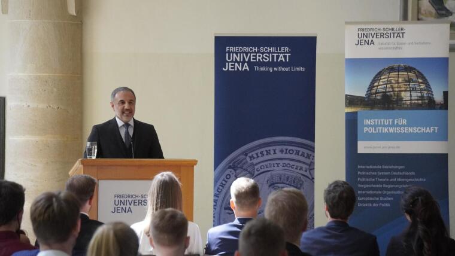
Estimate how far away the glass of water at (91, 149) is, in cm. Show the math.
Edges: (91, 141), (91, 158)
True size ≈ 13.1 cm
Apparent size = 158 - 141 = 17 px
Focal length ≈ 1160 px
Distance = focal length · true size / apparent size = 1160 · 13.1 / 17 = 893.9 cm
